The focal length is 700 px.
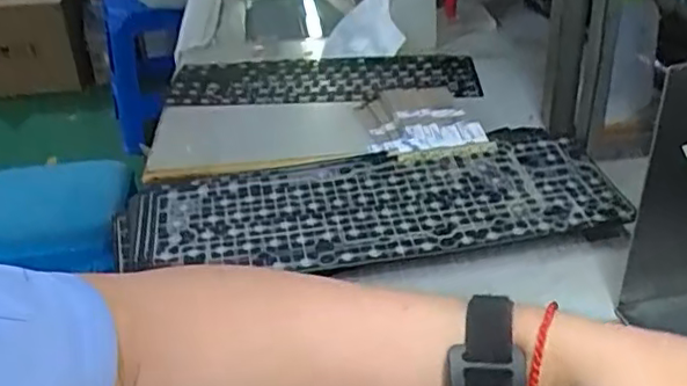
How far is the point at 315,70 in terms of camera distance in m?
0.794

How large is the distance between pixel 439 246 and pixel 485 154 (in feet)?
0.391

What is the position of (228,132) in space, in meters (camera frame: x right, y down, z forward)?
(-0.122, -0.064, 0.742)

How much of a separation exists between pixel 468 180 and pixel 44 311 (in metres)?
0.337

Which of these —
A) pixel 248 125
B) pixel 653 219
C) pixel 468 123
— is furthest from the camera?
pixel 248 125

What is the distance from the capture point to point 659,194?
16.69 inches

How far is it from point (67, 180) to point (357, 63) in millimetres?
705

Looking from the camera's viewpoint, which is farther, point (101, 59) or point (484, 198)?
point (101, 59)

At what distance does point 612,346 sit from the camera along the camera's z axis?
0.992 ft

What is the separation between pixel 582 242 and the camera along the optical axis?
20.00 inches

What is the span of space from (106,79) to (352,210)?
2022 mm

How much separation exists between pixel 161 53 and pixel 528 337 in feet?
5.778

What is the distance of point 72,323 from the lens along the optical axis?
1.051 feet

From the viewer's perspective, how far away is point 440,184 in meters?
0.546

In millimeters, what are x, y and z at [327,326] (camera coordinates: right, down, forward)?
(-8, 66, 346)

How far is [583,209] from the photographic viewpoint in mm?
517

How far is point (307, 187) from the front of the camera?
54.5cm

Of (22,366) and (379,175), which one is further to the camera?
(379,175)

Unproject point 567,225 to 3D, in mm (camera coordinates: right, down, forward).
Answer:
(162, 24, 504)

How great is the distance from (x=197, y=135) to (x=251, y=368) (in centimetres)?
44.1

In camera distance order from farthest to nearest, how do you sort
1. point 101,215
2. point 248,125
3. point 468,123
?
point 101,215 → point 248,125 → point 468,123

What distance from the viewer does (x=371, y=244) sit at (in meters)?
0.488
